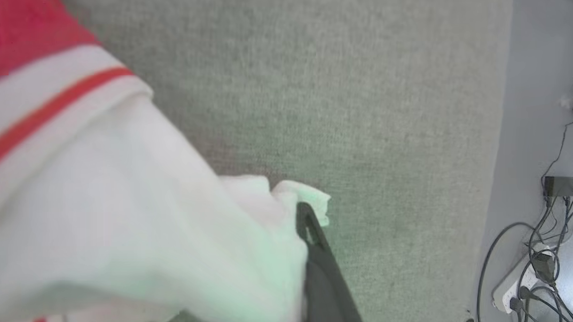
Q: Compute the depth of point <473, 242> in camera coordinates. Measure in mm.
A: About 170 millimetres.
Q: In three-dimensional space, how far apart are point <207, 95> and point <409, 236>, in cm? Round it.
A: About 13 centimetres.
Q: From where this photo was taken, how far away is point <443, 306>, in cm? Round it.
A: About 17 centimetres.
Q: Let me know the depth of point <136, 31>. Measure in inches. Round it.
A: About 4 inches.
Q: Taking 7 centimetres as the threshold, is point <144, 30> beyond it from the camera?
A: Yes.
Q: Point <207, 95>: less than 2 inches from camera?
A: No.
